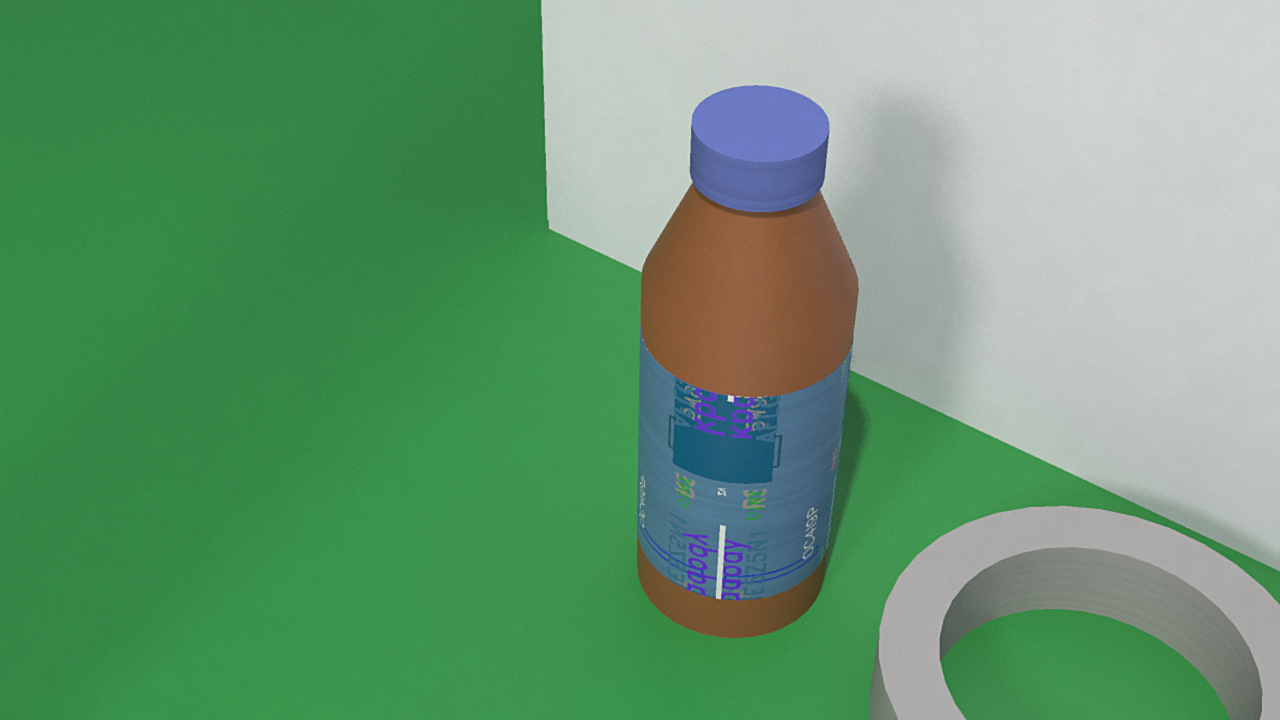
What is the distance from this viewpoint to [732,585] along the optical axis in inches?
17.24

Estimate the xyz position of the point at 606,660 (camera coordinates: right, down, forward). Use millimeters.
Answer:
(-9, 77, 446)

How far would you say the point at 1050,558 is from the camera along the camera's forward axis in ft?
1.47

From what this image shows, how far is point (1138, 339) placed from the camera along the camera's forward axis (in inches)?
18.04

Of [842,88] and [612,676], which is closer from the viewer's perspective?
[612,676]

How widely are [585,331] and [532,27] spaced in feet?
0.61

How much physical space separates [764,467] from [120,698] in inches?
6.76

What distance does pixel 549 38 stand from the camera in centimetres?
53.3

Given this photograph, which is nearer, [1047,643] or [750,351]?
[750,351]

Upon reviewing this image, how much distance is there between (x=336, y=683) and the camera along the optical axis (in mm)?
439

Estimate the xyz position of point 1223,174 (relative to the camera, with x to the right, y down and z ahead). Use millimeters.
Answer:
(140, -44, 416)

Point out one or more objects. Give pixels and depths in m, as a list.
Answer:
- bottle (744,371): 0.391 m

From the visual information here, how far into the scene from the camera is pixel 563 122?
55.0 cm

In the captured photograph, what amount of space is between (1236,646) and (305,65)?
40.2cm

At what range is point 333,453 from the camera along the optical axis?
50.1 centimetres

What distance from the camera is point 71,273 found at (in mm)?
562

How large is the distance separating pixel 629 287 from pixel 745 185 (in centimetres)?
19.2

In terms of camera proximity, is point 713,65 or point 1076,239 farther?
point 713,65
